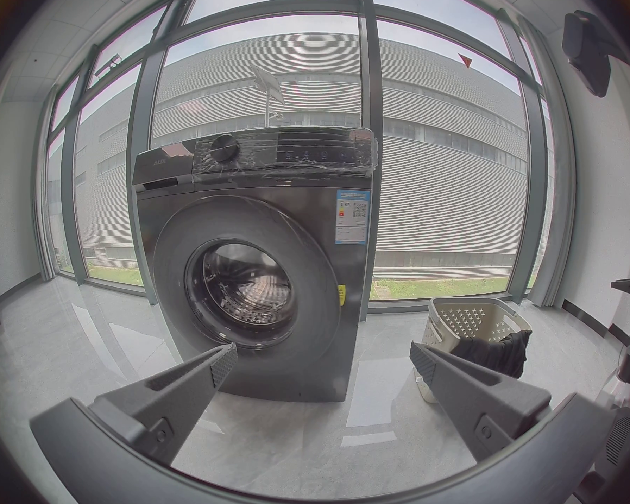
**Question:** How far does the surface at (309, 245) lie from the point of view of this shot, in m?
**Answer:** Depth: 0.339 m.

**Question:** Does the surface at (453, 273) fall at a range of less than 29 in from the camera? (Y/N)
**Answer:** N

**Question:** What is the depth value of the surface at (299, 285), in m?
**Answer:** Approximately 0.383 m.

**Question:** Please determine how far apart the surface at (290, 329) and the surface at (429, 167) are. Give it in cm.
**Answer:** Around 113.3 cm.

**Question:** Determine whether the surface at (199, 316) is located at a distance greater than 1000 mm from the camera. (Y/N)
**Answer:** N

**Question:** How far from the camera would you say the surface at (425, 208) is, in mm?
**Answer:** It's roughly 996 mm from the lens.

